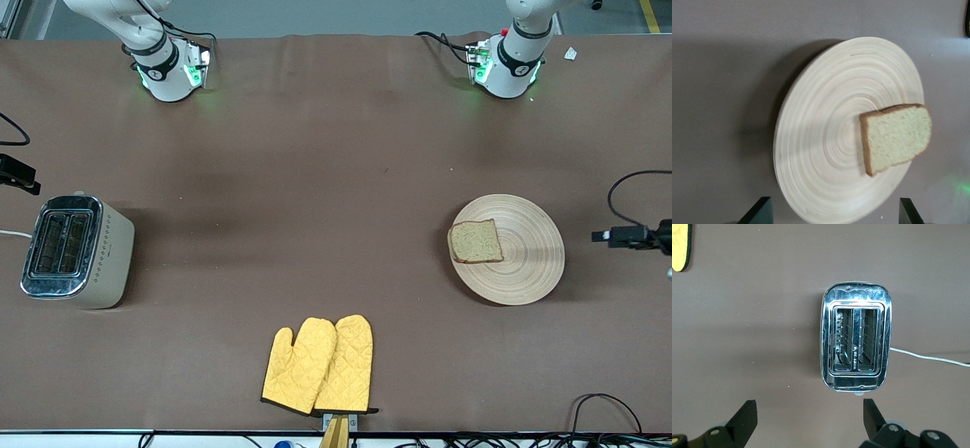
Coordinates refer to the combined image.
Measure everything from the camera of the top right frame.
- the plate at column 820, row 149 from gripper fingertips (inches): 6.7
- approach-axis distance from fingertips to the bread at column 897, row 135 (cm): 23.4
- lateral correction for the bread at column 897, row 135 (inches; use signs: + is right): 3.9
